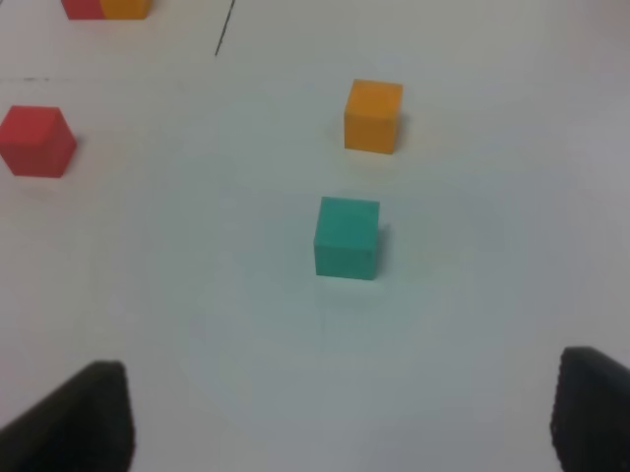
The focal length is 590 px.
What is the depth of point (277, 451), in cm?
33.8
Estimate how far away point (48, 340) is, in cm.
39.0
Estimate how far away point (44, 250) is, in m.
0.438
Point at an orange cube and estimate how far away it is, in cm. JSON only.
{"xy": [373, 117], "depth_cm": 45.5}
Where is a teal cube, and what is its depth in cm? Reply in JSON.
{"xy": [346, 239], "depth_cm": 38.7}
